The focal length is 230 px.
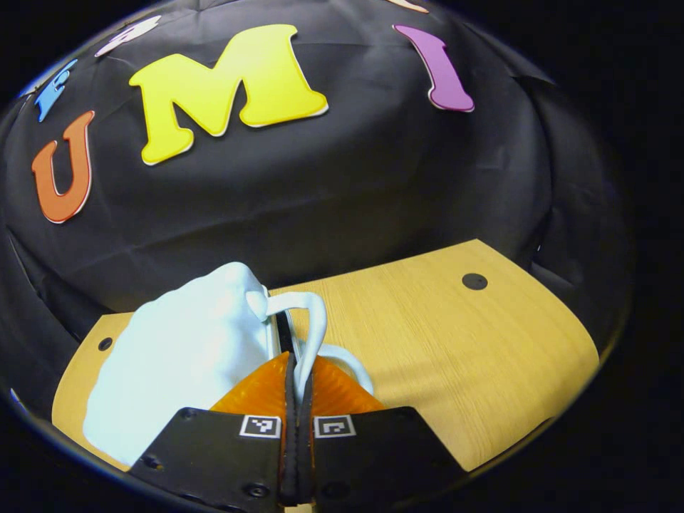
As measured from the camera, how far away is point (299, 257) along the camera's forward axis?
17.45 inches

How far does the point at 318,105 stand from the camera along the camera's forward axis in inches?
11.90

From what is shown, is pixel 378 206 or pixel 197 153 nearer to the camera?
pixel 197 153

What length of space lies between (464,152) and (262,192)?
1.437 feet

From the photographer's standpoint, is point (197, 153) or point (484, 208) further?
point (484, 208)

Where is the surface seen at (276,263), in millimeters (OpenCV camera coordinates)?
(-129, 15, 438)

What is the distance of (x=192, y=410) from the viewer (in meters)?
0.05

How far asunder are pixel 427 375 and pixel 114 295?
70.3 cm

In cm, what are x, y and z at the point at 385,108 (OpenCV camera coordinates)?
(9.3, -30.2, 32.9)

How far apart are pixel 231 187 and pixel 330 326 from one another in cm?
31.0

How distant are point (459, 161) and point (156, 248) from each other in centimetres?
67.4

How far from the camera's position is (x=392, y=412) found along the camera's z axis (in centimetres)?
6.7

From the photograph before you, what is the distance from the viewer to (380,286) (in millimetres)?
423

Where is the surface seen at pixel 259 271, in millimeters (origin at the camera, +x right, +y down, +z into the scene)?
(-166, 35, 439)

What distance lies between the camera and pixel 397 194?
0.42m

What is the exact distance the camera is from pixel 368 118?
1.091 ft

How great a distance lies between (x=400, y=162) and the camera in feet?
1.27

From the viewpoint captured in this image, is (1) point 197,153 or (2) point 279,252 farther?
(2) point 279,252

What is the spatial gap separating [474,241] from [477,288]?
19.8 centimetres

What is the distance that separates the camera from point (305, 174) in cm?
35.7

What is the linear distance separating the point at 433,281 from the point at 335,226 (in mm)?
218
